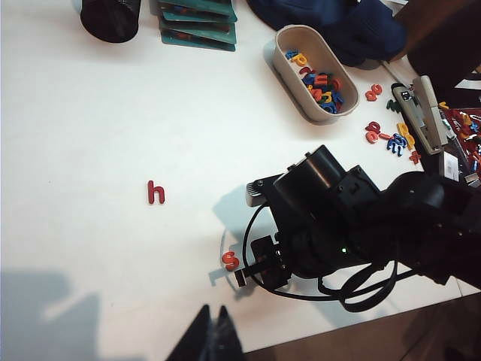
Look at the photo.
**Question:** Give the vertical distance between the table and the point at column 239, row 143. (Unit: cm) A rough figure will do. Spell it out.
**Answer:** zero centimetres

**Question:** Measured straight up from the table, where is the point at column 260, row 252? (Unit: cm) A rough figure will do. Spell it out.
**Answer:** eight centimetres

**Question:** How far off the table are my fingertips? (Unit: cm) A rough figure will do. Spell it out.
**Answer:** thirty-five centimetres

